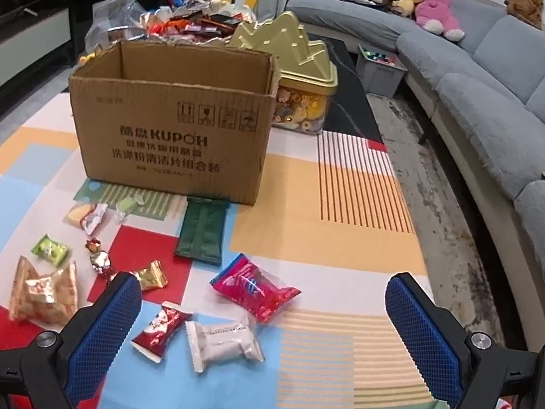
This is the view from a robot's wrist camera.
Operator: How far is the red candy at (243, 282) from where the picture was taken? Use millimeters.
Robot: Approximately 277 millimeters.
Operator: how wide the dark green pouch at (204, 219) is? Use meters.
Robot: Around 0.048 meters across.
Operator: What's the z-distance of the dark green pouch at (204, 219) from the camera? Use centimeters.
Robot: Somewhere near 34.9 centimeters.
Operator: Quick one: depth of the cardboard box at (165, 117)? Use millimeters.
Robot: 300 millimeters, roughly.
